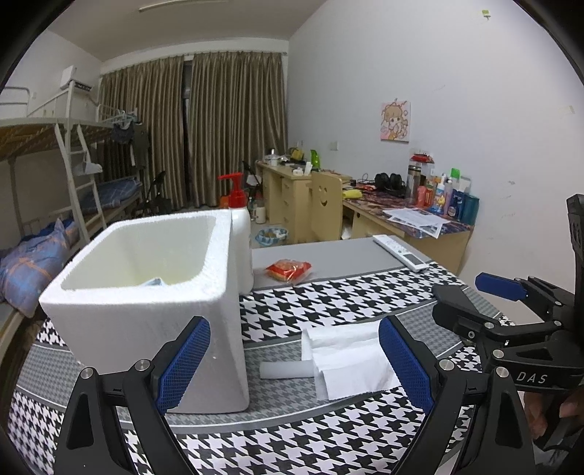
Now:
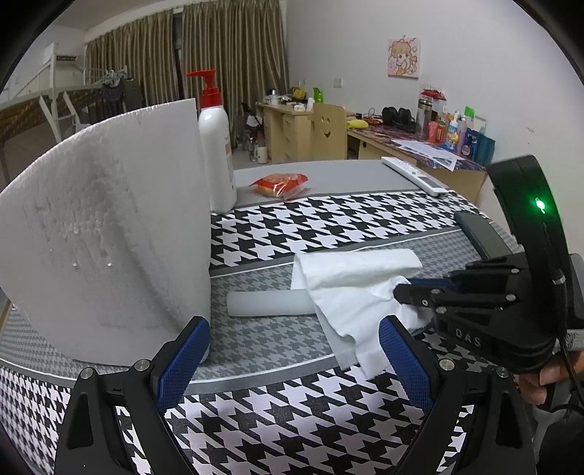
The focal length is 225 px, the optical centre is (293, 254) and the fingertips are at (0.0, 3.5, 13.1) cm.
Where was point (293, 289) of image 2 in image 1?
[303, 360]
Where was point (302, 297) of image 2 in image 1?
[310, 365]
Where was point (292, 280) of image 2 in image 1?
[302, 352]
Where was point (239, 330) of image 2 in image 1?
[268, 388]
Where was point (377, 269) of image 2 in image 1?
[365, 337]
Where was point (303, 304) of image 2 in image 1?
[311, 370]
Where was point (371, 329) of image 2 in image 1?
[362, 381]
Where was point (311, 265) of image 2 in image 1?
[315, 332]
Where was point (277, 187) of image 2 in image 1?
[287, 274]
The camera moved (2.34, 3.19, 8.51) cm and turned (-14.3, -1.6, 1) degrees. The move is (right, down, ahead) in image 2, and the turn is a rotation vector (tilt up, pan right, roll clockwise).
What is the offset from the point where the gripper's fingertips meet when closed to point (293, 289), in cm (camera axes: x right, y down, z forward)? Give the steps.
In image 1: (303, 360)
Lens distortion: too large to triangulate
Depth ≈ 19.5 cm
Right of the camera = (x - centre x) * depth / focal length = (293 - 293) * 19.5 / 225 = 0.0 cm
Down from the camera = (y - centre y) * depth / focal length = (289 - 254) * 19.5 / 225 = 3.0 cm
Offset = (right, down, depth) - fingertips = (0.0, 3.0, 19.5) - (0.0, 3.5, 13.1) = (0.0, -0.5, 6.4) cm
Between the fingers? no
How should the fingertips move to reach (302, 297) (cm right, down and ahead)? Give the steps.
In image 1: (310, 365)
Lens distortion: too large to triangulate
Depth ≈ 18.1 cm
Right of the camera = (x - centre x) * depth / focal length = (302 - 293) * 18.1 / 225 = 0.7 cm
Down from the camera = (y - centre y) * depth / focal length = (297 - 254) * 18.1 / 225 = 3.5 cm
Offset = (right, down, depth) - fingertips = (0.7, 3.5, 18.1) - (0.0, 3.5, 13.1) = (0.7, 0.0, 5.0) cm
Between the fingers? no
